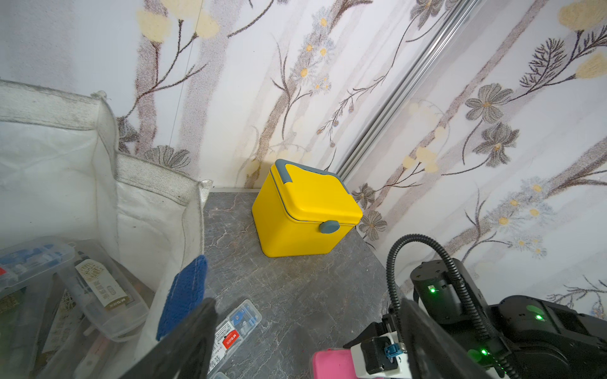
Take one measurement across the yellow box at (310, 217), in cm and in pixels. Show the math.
Physical size ~ 23.4 cm
Endpoints: (254, 202), (351, 228)
Size in the image = sqrt((351 - 254)**2 + (228 - 202)**2) = 100 px
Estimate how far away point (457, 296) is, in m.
0.26
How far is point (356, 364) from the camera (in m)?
0.25
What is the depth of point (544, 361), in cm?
20.2
